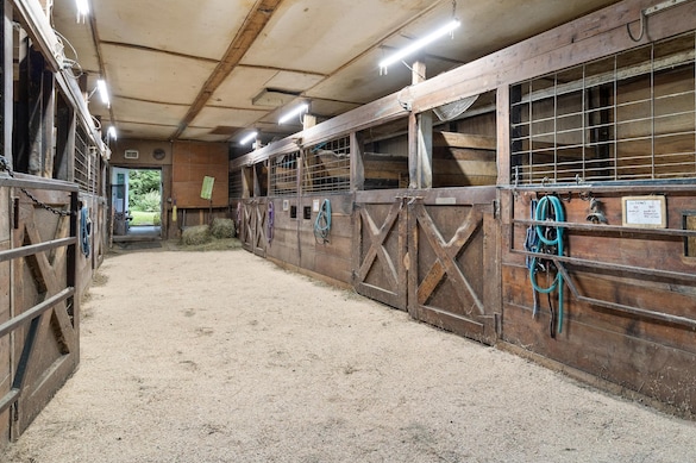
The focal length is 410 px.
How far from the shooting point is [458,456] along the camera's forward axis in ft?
5.82

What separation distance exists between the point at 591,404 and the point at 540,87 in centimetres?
394

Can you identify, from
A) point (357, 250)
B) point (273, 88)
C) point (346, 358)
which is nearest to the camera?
point (346, 358)

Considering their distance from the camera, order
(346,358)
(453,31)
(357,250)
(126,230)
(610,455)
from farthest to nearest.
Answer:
1. (126,230)
2. (357,250)
3. (453,31)
4. (346,358)
5. (610,455)

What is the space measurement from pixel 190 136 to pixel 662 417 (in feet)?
34.0

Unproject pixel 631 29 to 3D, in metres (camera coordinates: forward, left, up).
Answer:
(2.21, -1.54, 1.10)

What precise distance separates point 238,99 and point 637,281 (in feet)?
19.7

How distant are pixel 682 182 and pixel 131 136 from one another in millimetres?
11087

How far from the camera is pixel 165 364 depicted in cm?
279

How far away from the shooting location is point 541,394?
2341 millimetres

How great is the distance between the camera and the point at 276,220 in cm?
761

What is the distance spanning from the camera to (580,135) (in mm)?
4935

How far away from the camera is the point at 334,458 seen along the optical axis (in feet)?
5.74

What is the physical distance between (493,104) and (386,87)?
1.51m

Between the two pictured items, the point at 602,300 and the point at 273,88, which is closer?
the point at 602,300

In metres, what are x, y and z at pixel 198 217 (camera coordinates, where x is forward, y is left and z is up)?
(11.27, 4.12, 0.39)

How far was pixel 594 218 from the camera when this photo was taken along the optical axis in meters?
2.38

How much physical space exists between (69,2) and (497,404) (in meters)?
4.51

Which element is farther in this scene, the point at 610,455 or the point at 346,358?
the point at 346,358

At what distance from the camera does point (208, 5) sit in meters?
3.51

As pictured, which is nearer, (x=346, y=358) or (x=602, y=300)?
(x=602, y=300)

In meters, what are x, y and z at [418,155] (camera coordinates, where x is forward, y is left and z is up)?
(3.98, -0.68, 0.74)

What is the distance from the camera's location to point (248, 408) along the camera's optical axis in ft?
7.15
